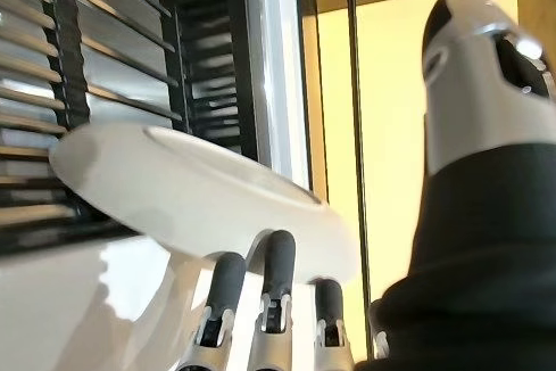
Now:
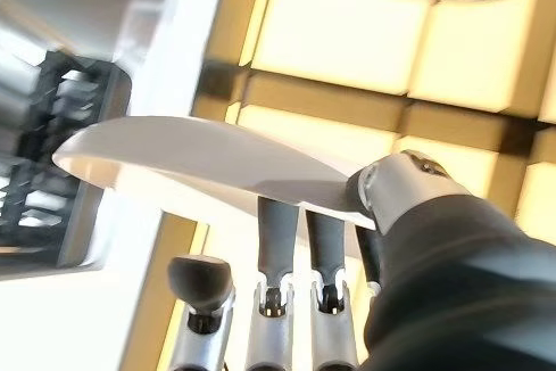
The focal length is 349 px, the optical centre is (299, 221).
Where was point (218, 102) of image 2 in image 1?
[317, 12]
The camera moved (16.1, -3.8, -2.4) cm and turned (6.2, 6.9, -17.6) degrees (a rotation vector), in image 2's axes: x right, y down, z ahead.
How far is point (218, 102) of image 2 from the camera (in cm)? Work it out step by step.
In image 1: (317, 12)
Lens distortion: small
With the camera's turn undone = (317, 12) rotated by (-6.2, -6.9, 17.6) degrees = (329, 69)
Shift in x = 329 - 218 = 111 px
Pixels from centre = 329 - 299 = 30 px
Depth = (focal length × move right - pixels from centre × move ahead) / shift = (349 × 16.1 - 30 × (-2.4)) / 111 = (5618.9 - (-72)) / 111 = 5690.9 / 111 = 51.3 cm
